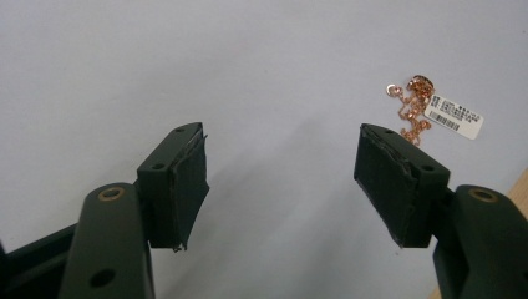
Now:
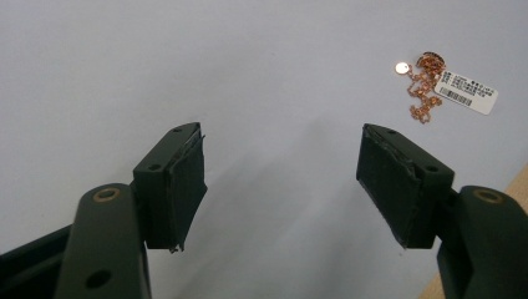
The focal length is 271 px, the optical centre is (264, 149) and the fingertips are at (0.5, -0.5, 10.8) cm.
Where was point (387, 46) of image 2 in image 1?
[379, 67]
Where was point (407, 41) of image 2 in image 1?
[398, 63]
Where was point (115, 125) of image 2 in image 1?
[108, 123]
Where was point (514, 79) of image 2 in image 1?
[498, 106]
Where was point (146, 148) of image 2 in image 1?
[141, 148]
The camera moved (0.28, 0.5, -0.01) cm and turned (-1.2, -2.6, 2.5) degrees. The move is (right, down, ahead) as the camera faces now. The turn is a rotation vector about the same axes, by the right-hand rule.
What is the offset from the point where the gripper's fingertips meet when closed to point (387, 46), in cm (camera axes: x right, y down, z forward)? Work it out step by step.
Same point in image 1: (379, 67)
Lens distortion: small
With the camera's turn undone = (379, 67) rotated by (1.2, 2.6, -2.5) degrees = (391, 54)
Parallax in y = 54 - 46 = 8 px, too small to triangulate
Estimated depth ≈ 15.9 cm
Right of the camera = (x - centre x) · depth / focal length = (387 - 264) · 15.9 / 271 = 7.2 cm
Down from the camera = (y - centre y) · depth / focal length = (46 - 149) · 15.9 / 271 = -6.0 cm
From the fingertips = (right, down, depth) - fingertips = (7.2, -6.0, 15.9) - (0.5, -0.5, 10.8) = (6.7, -5.5, 5.1) cm
Between the fingers? no
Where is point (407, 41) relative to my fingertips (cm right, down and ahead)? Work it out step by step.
Same point in image 1: (398, 63)
Lens distortion: small
With the camera's turn undone = (398, 63) rotated by (1.2, 2.6, -2.5) degrees = (411, 48)
Parallax in y = 48 - 41 = 7 px, too small to triangulate
Estimated depth ≈ 16.1 cm
Right of the camera = (x - centre x) · depth / focal length = (407 - 264) · 16.1 / 271 = 8.5 cm
Down from the camera = (y - centre y) · depth / focal length = (41 - 149) · 16.1 / 271 = -6.4 cm
From the fingertips = (right, down, depth) - fingertips = (8.5, -6.4, 16.1) - (0.5, -0.5, 10.8) = (8.0, -5.9, 5.3) cm
Between the fingers? no
